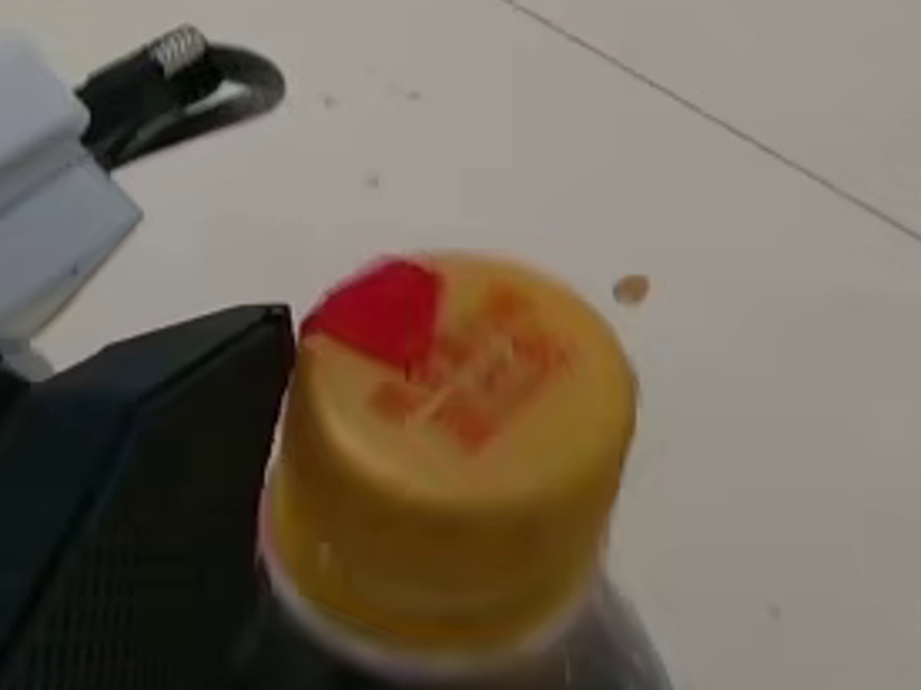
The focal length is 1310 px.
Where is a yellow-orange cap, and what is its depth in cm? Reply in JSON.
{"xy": [443, 480], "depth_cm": 9.8}
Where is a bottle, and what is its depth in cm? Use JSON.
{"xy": [443, 597], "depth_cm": 10.2}
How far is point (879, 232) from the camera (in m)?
0.40
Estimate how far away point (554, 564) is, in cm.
10.4
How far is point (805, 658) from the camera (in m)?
0.28
